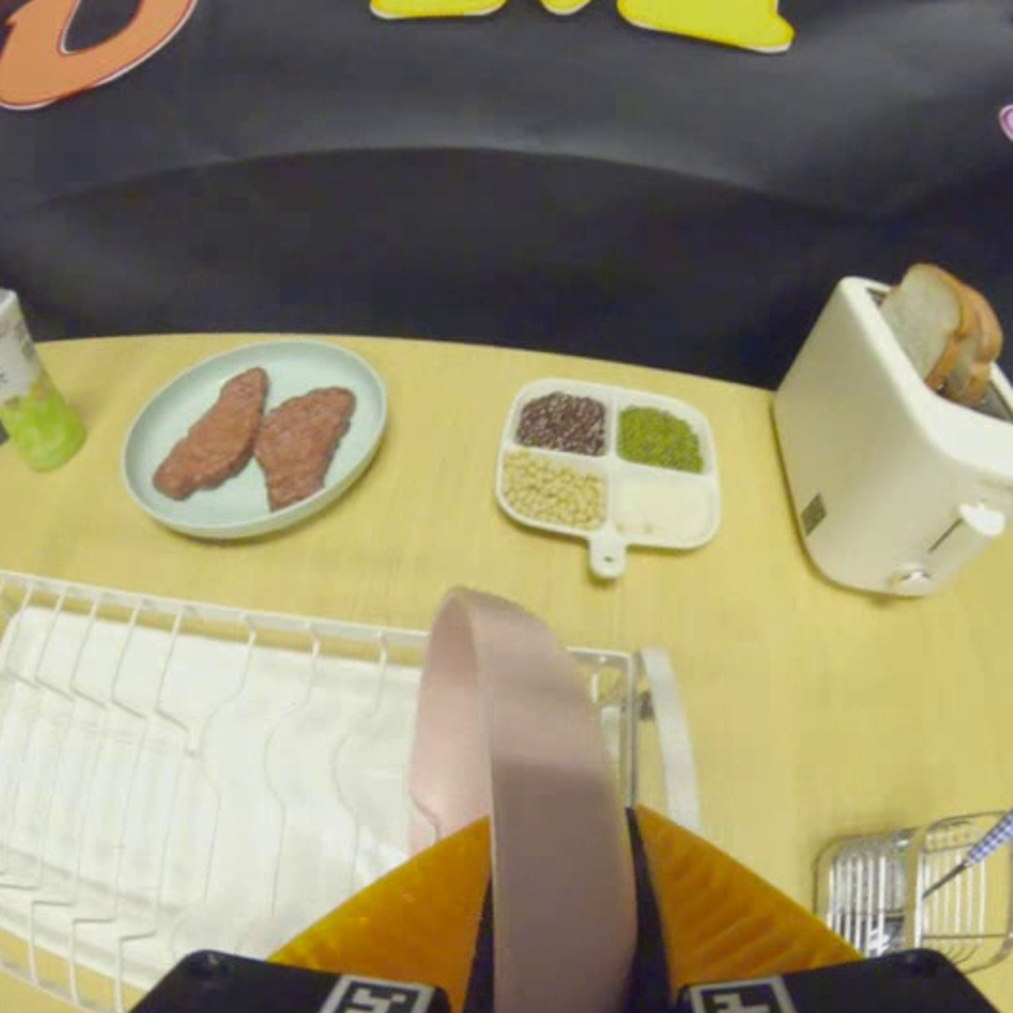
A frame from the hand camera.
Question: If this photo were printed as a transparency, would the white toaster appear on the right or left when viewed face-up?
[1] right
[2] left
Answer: 1

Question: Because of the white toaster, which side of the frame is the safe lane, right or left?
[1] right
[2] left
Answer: 2

